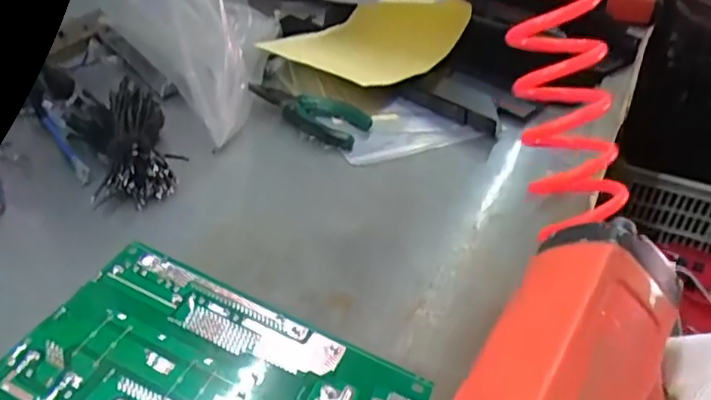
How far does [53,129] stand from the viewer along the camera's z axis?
1.877 ft

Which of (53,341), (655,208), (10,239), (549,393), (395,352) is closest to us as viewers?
(549,393)

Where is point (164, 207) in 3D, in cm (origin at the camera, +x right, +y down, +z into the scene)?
(-16.2, 0.7, 51.0)

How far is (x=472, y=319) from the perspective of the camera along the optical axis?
422 millimetres

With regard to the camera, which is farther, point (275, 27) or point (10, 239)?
point (275, 27)

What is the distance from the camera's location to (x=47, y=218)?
49.2 cm

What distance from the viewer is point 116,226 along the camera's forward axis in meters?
0.487

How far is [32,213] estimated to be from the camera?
49.6 centimetres

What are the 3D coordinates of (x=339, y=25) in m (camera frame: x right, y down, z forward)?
(-0.021, -0.221, 0.763)

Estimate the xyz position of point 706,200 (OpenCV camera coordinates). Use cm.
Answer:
(75.7, 0.1, 130.1)

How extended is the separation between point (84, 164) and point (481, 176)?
360mm

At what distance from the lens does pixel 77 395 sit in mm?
282

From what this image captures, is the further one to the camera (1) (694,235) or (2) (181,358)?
(1) (694,235)

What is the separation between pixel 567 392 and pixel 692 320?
84.8 centimetres

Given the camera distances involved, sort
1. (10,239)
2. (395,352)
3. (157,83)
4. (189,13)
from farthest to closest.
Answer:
(157,83)
(189,13)
(10,239)
(395,352)

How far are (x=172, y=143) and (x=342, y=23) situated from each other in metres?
0.286

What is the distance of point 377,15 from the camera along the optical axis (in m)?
0.727

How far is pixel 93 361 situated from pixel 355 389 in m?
0.131

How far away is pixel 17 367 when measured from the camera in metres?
0.287

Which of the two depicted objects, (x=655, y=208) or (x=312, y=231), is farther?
(x=655, y=208)

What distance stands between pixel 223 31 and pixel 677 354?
0.458 meters

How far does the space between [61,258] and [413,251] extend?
0.271 metres

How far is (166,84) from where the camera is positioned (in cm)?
63.7
